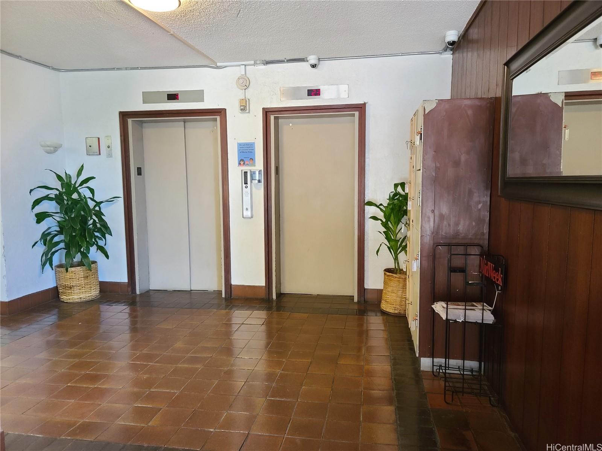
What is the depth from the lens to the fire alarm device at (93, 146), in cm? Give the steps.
Opposite edges: (93, 137), (93, 155)
Actual span parallel to the image plane ≈ 23.3 cm
Apparent span = 155 - 137 = 18 px
Focal length ≈ 430 px
Depth = focal length · actual span / apparent span = 430 · 23.3 / 18 = 556.6 cm
